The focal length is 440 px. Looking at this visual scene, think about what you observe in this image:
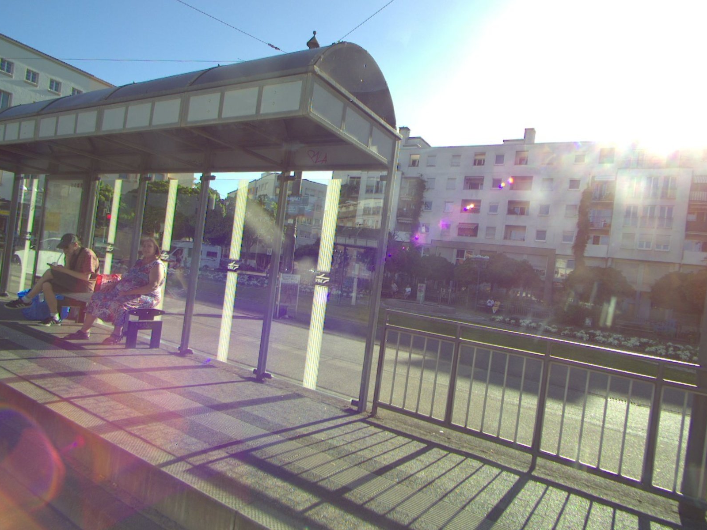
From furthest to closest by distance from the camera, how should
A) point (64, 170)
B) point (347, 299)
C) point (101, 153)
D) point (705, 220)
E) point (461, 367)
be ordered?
point (705, 220)
point (347, 299)
point (461, 367)
point (64, 170)
point (101, 153)

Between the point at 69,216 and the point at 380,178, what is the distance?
559 centimetres

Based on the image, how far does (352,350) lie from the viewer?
8486 millimetres

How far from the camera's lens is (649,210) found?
4326cm

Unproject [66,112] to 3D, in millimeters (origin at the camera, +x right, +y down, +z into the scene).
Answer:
(-3013, -1540, 4653)

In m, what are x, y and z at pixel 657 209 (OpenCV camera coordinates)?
(29.98, -5.29, 42.94)

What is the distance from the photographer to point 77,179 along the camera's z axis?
22.6 ft

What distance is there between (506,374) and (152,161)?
727 cm

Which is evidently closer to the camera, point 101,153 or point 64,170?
point 101,153

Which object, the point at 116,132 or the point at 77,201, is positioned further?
the point at 77,201

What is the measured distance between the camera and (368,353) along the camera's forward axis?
8468 mm

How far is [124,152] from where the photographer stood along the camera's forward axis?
6367mm

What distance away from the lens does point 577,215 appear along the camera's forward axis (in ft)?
154

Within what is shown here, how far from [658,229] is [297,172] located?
160ft

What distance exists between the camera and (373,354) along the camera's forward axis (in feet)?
27.9

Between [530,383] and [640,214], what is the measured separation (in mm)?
44345

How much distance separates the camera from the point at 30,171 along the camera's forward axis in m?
8.03

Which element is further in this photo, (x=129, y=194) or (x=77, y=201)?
(x=129, y=194)

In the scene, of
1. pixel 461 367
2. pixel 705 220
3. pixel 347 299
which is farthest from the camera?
pixel 705 220

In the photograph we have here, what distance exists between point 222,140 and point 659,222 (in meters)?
49.9

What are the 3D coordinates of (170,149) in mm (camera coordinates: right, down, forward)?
(-2391, -1454, 5763)

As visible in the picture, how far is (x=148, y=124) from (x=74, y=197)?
4.05 m

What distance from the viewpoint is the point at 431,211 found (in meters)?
55.9
